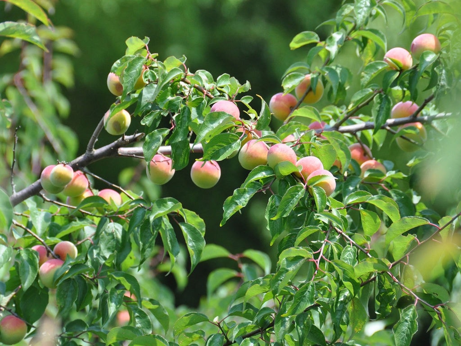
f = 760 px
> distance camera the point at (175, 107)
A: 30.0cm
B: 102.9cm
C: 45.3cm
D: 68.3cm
B
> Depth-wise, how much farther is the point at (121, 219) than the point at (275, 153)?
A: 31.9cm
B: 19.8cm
B
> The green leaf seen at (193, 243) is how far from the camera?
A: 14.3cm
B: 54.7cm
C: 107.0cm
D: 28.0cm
C
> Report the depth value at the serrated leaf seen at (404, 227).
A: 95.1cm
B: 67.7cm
A
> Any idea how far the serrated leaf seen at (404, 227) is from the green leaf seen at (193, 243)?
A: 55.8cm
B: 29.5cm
B
